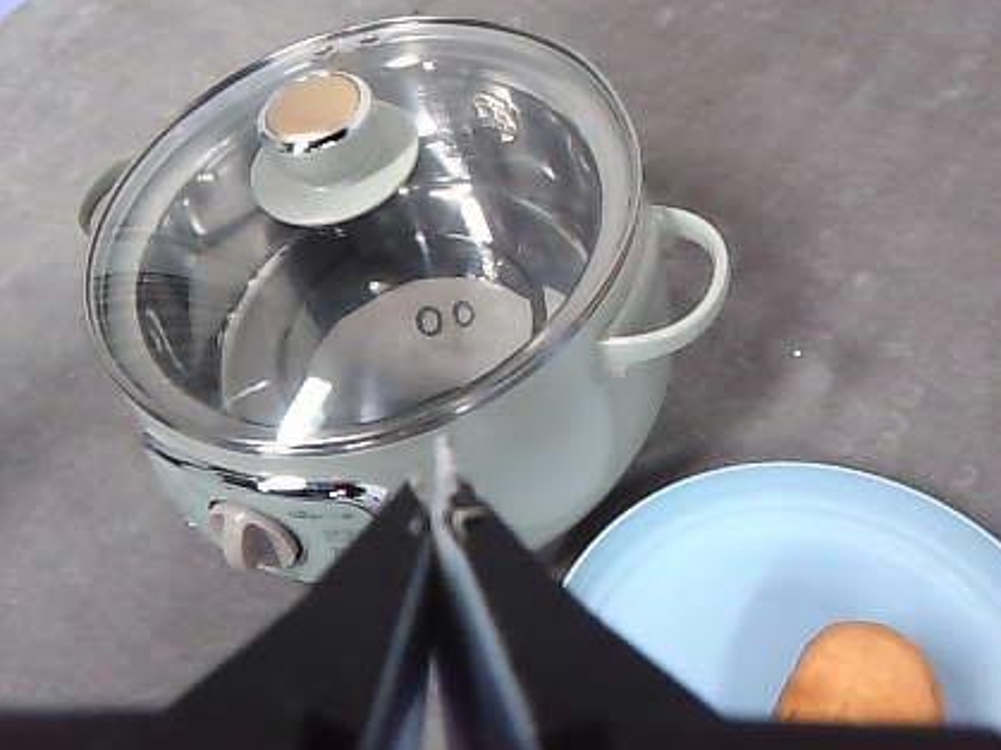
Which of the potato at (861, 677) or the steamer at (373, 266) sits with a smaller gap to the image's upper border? The steamer
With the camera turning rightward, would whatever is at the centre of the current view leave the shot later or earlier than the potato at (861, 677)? Earlier
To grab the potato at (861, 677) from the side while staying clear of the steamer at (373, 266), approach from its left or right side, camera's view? Right
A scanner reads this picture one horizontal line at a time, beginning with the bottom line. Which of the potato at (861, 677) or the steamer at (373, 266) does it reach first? The potato
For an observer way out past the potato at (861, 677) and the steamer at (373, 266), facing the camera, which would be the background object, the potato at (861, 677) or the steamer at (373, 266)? The potato
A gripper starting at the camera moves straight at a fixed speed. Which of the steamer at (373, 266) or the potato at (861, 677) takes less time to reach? The potato
